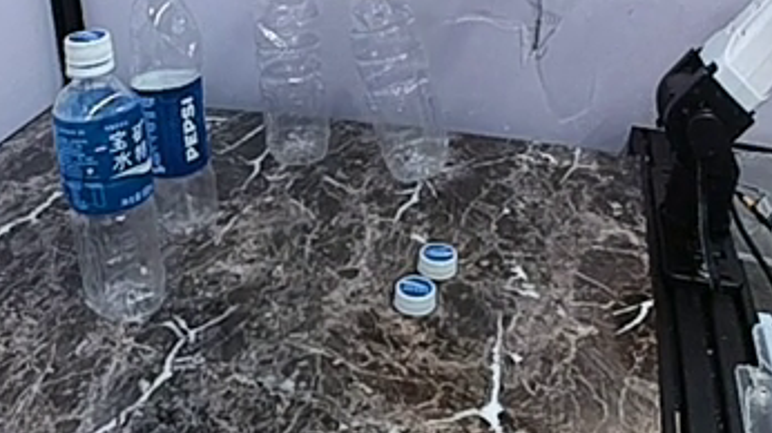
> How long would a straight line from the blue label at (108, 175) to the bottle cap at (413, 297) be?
23.2 centimetres
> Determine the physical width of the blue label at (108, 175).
6.1 centimetres
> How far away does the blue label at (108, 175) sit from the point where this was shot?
48.3 centimetres
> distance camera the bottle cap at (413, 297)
55.1 centimetres
